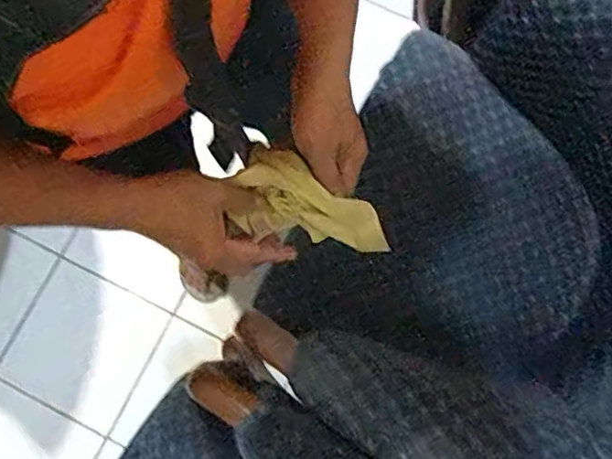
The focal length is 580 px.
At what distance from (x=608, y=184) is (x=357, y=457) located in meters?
0.556

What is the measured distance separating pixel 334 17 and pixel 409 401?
1.314ft

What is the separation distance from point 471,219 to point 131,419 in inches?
34.08

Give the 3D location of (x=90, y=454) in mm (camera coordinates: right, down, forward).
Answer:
(-471, 493, 1275)

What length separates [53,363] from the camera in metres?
1.332

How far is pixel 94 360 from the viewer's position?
1.330 metres

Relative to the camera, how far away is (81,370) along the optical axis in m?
1.327

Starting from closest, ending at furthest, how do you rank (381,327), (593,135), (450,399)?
(450,399) → (381,327) → (593,135)

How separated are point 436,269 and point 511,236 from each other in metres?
0.147

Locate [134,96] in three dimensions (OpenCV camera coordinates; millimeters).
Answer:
(-123, -95, 417)

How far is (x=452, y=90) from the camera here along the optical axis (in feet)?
3.219

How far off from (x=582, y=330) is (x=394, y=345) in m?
0.293

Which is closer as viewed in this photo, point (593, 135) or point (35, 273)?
point (593, 135)

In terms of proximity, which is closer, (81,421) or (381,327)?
(381,327)

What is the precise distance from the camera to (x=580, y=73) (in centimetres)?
77.3

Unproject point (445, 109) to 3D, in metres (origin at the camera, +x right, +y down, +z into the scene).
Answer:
(0.236, -0.204, 0.975)

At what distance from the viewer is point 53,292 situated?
53.47 inches

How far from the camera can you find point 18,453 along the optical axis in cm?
131.8

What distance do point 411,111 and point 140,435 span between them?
677mm

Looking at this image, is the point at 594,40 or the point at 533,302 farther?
the point at 533,302

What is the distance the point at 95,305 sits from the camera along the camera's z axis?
1.358 m

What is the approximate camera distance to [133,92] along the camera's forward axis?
0.412 m

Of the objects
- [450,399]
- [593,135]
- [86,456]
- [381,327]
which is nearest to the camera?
[450,399]
